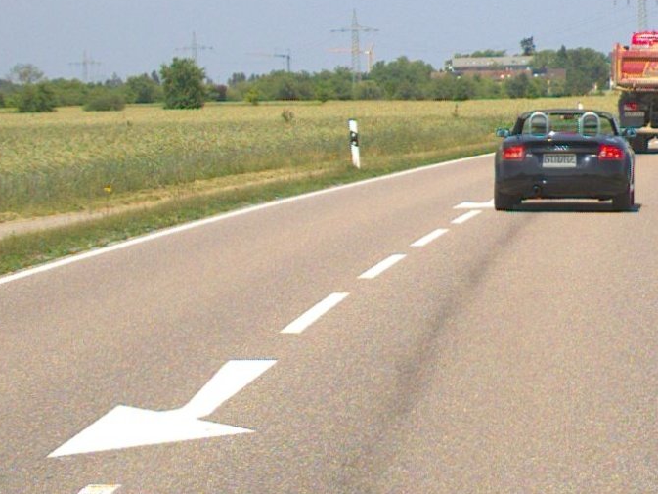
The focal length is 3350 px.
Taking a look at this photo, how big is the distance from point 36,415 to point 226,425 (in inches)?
38.3

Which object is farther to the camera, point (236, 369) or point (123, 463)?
point (236, 369)

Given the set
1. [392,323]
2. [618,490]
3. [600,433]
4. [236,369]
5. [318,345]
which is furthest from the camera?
[392,323]

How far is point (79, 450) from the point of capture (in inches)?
558

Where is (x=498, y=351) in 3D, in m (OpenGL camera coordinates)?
(0.97, -0.59, -19.20)

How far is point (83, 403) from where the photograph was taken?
1622cm

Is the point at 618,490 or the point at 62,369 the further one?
the point at 62,369

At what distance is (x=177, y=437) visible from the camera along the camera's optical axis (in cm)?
1463

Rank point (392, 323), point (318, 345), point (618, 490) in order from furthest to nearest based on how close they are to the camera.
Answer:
1. point (392, 323)
2. point (318, 345)
3. point (618, 490)

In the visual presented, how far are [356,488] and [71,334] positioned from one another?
8177 millimetres

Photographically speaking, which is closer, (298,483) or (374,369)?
(298,483)

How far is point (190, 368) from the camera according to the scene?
59.6 ft

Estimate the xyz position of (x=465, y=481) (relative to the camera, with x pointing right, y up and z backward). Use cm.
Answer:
(53, -90, -1300)

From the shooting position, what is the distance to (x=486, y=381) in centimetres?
1752

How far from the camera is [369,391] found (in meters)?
16.9

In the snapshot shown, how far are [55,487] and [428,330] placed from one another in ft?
27.0

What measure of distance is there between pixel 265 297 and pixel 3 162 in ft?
119

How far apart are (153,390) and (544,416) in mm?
2273

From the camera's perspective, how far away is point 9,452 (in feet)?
46.1

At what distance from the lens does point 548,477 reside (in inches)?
520

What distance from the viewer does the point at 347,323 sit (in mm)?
21532

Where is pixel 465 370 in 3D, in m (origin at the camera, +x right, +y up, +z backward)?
(0.74, -0.66, -18.13)

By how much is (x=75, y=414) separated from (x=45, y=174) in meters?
48.0
